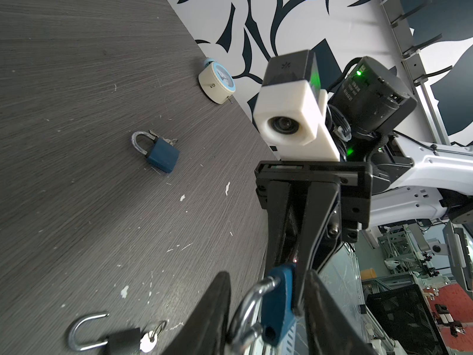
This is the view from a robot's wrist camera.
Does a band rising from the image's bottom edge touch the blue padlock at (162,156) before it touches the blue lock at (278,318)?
no

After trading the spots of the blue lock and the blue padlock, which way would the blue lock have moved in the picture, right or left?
left

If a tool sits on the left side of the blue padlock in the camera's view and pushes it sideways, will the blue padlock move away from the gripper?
no

